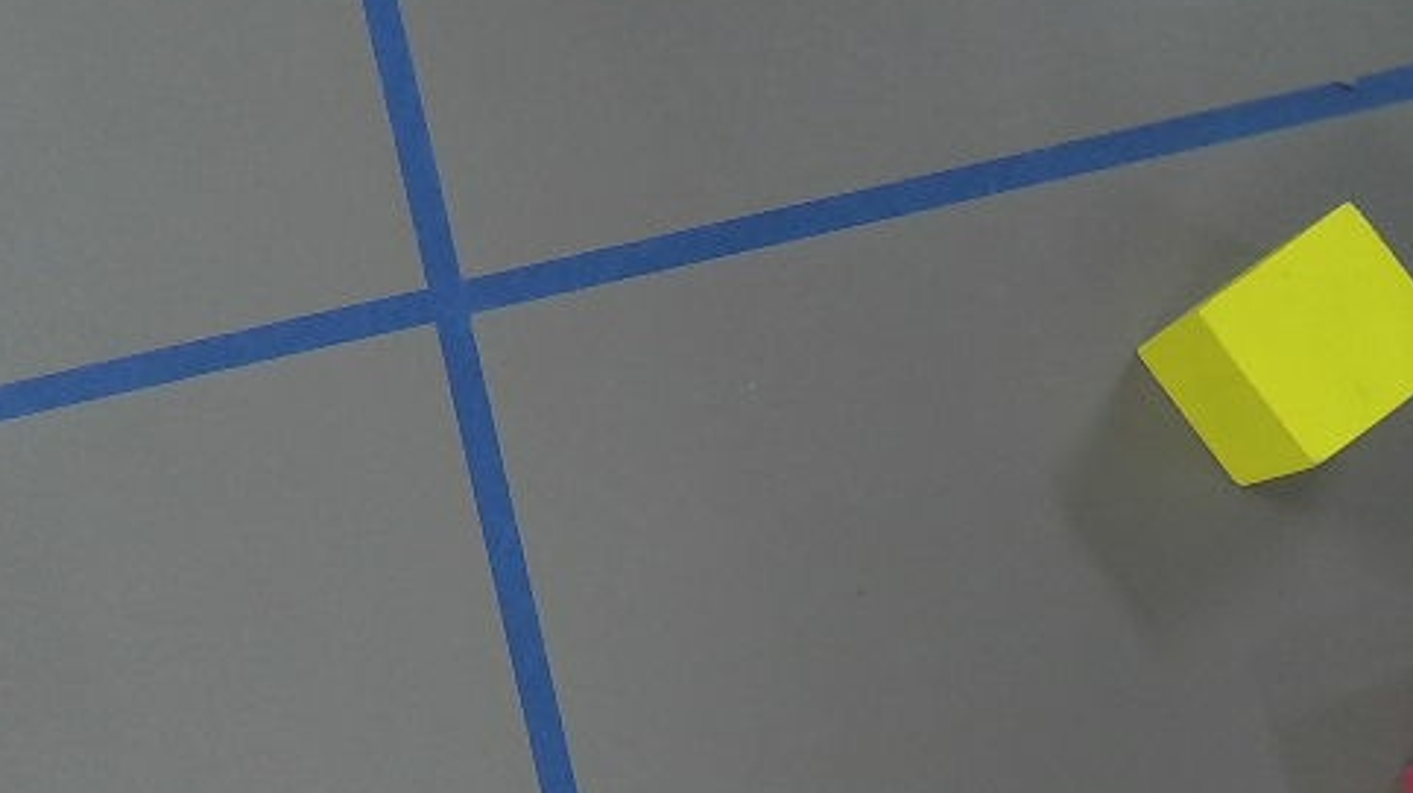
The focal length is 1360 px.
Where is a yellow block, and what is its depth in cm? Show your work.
Location: (1323, 337)
Opposite edges: (1196, 431), (1404, 275)
Span in the image = √((1404 - 1196)² + (431 - 275)²) = 260 px
Real span ≈ 6.6 cm
Distance from the camera = focal length · real span / span in the image = 1360 · 6.6 / 260 = 34.5 cm
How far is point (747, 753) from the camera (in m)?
0.39
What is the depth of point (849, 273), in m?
0.39
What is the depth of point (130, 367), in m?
0.39
